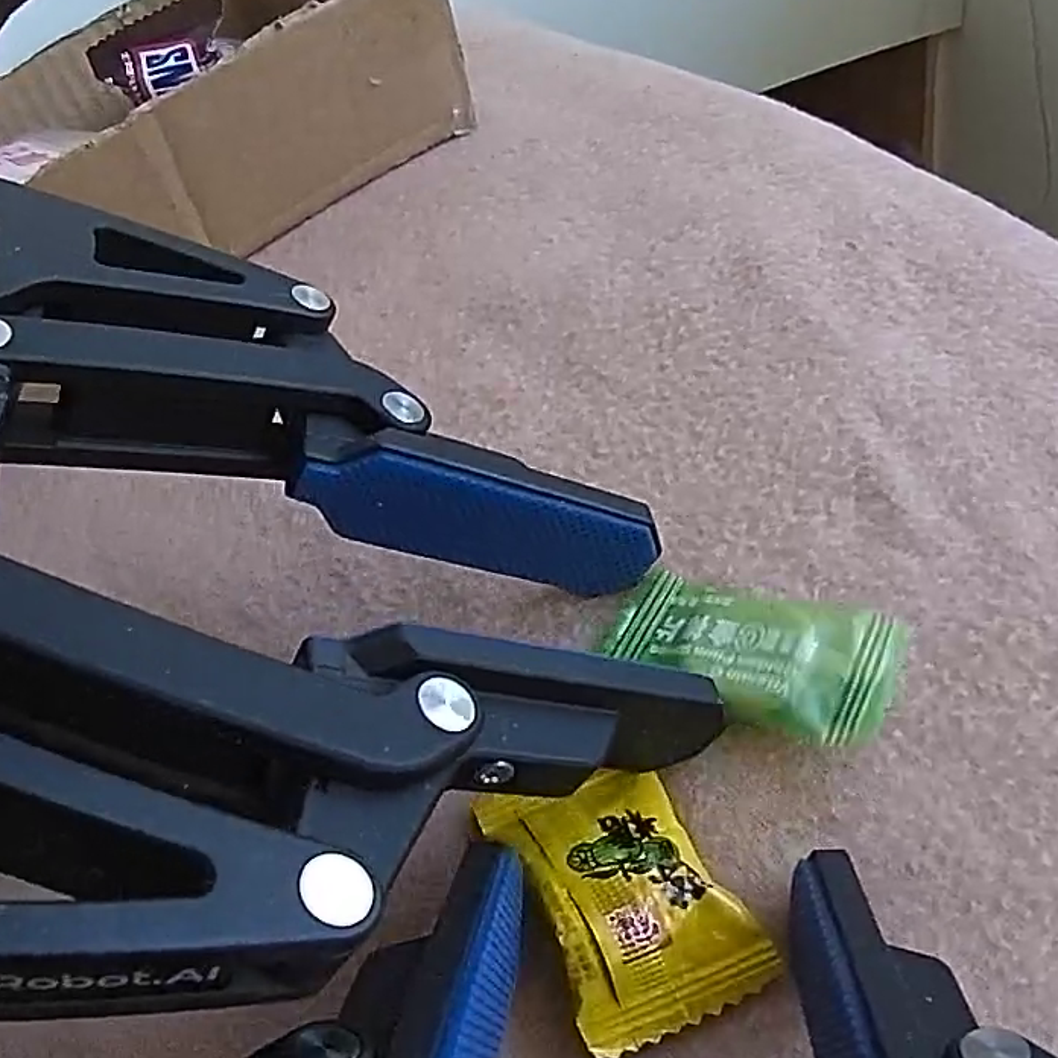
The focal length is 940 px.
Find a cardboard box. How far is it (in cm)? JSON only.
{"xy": [348, 78], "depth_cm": 22.3}
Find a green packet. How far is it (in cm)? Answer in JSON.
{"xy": [795, 668], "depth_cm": 13.7}
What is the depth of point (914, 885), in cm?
12.4
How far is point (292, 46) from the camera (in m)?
0.203
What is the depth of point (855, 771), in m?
0.135
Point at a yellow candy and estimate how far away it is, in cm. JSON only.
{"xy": [660, 949], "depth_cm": 11.6}
